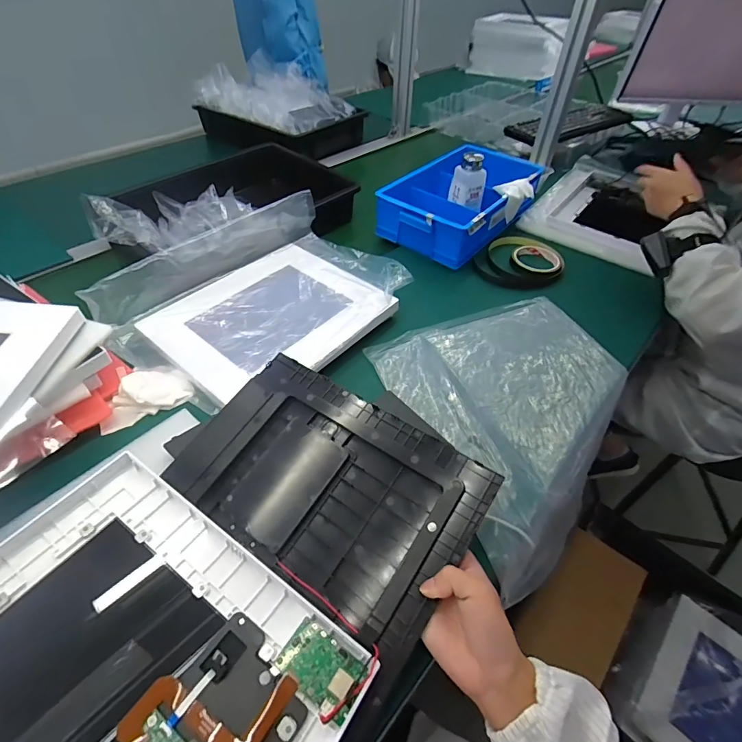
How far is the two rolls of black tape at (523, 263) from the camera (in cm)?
78.5
